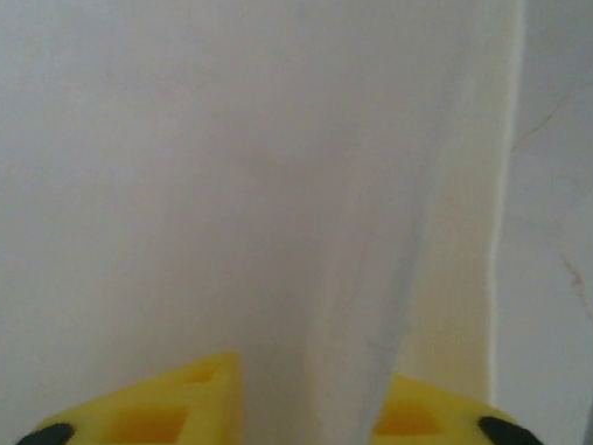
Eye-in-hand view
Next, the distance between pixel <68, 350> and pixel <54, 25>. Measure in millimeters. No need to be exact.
73 mm
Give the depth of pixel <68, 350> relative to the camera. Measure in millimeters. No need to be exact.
93 mm
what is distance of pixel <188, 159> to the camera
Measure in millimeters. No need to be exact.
105 mm
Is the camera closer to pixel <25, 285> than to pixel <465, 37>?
yes
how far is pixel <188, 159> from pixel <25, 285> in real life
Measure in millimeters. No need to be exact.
44 mm
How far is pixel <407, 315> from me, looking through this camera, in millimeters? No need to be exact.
113 mm
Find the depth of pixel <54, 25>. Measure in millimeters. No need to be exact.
100 mm
